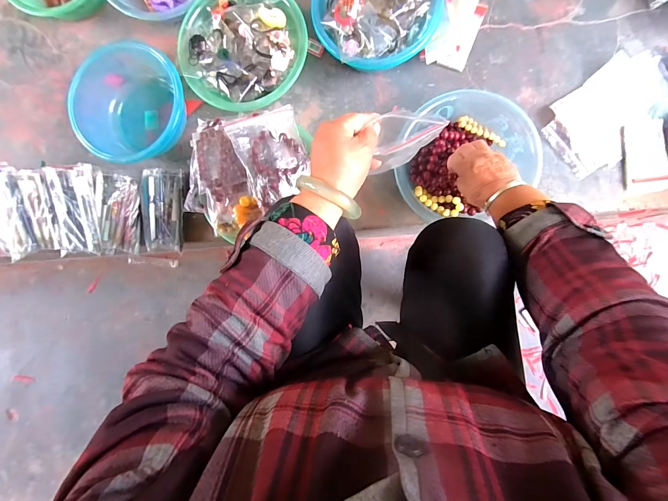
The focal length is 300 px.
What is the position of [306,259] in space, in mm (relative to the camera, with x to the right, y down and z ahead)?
(-26, 8, 288)

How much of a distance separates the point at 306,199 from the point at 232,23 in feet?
1.56

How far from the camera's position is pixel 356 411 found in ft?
0.71

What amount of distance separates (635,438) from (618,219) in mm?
767

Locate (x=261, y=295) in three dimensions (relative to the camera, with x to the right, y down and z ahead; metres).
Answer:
(-0.065, 0.041, 0.277)

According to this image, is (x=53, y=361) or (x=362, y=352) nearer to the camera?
(x=362, y=352)

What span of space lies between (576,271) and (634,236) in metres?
0.65

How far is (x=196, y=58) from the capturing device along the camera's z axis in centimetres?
56.4

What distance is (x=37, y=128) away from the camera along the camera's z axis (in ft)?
2.21

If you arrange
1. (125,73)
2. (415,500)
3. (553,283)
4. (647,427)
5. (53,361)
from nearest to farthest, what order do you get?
(415,500)
(647,427)
(553,283)
(125,73)
(53,361)

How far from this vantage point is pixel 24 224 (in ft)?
1.83

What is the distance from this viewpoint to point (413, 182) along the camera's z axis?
0.57 metres

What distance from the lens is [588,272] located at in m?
0.29

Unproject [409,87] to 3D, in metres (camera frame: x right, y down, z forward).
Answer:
(0.147, -0.322, 0.600)

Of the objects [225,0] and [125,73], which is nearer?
[225,0]

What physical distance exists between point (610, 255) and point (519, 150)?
30.5 cm

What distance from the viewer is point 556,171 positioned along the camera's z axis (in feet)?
1.90

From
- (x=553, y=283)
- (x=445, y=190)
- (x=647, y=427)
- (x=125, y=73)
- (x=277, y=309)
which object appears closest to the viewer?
(x=647, y=427)

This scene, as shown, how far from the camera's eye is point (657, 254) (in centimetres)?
71.8

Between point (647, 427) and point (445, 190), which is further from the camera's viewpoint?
point (445, 190)

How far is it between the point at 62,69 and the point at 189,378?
0.80 meters

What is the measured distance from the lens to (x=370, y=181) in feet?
1.92

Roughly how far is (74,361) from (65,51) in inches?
31.87
